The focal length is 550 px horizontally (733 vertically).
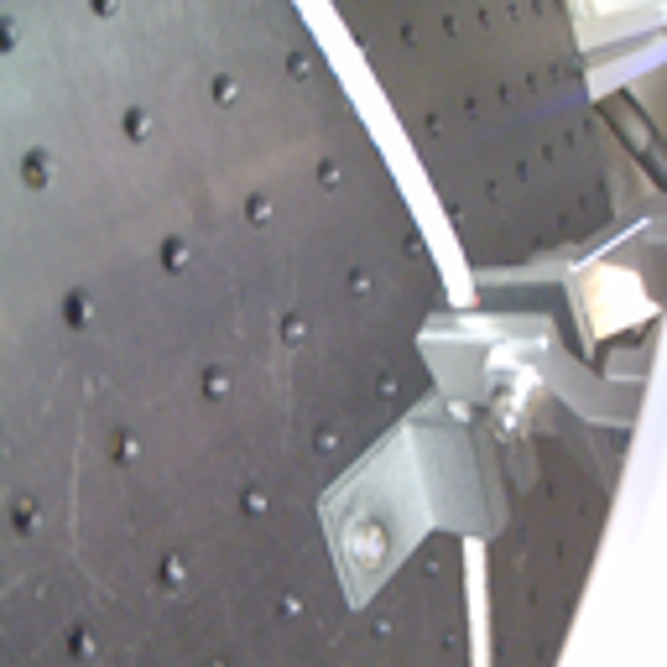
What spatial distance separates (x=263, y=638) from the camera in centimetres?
13.4

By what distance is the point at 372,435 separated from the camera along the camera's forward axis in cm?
15.8

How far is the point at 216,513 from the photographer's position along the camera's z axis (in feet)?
0.417

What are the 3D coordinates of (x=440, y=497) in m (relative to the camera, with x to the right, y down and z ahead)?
(0.033, 0.036, 0.162)

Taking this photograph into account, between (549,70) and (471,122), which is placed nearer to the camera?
(471,122)

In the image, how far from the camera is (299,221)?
14.4 cm

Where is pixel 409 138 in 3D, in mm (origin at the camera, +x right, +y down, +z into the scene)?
(25, -48, 171)

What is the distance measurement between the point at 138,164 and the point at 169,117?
1.2cm

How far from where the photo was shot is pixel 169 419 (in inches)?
4.75

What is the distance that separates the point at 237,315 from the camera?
0.132m

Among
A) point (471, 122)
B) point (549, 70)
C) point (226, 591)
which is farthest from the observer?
point (549, 70)

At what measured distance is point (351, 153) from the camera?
0.511 feet

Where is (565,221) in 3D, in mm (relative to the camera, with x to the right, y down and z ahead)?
(106, -39, 233)

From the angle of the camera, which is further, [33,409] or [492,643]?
[492,643]

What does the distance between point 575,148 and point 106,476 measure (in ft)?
0.750

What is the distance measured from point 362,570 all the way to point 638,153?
474 millimetres

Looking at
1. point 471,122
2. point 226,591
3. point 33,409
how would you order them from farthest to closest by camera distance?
point 471,122
point 226,591
point 33,409

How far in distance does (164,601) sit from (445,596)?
3.87 inches

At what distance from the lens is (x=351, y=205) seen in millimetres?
155

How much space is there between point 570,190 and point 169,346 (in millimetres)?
194

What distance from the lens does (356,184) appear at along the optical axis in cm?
15.7

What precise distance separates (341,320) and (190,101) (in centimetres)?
5.9

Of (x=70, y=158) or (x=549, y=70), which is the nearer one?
(x=70, y=158)
